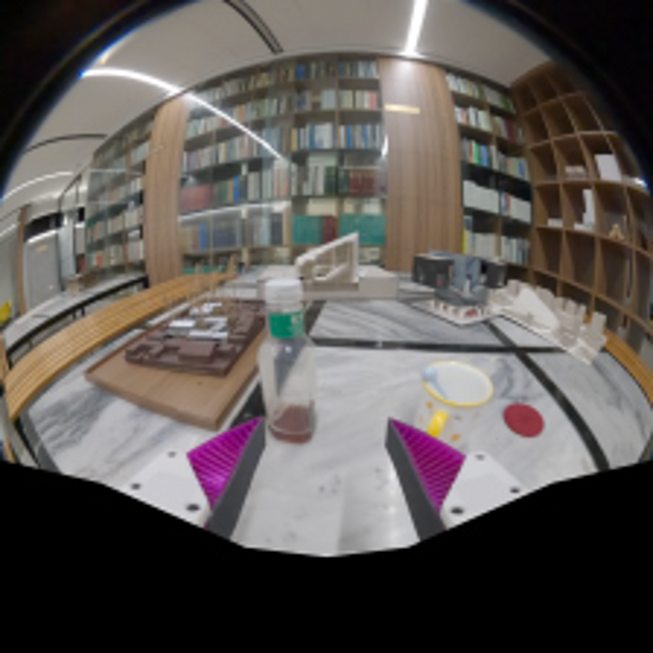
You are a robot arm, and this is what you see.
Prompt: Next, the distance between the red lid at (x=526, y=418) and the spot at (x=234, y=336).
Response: 60.1 cm.

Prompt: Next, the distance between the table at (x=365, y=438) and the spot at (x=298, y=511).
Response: 14.2 cm.

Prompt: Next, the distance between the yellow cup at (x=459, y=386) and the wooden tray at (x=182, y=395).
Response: 44.4 cm.

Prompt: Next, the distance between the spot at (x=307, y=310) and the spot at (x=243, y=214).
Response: 199.7 cm.

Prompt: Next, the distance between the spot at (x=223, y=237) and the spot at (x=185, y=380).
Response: 243.7 cm.

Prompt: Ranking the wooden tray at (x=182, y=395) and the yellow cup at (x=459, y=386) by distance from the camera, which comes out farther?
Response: The wooden tray.

